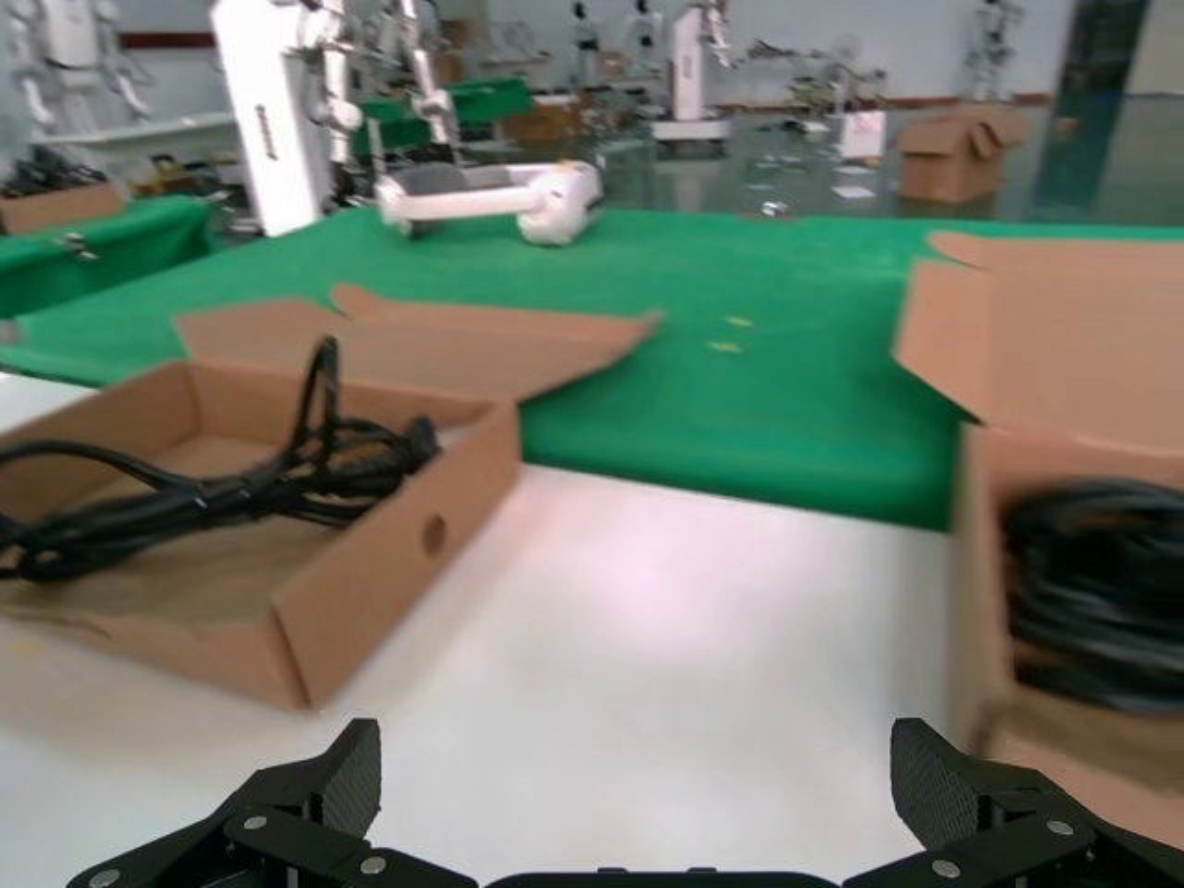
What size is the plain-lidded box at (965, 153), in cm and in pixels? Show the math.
Real size: about 53.3 cm
Edges: (901, 153), (1005, 153)
Size in pixels = 1005 - 901 = 104 px
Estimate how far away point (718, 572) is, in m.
0.325
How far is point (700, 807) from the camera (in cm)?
22.7
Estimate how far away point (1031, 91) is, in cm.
581.2
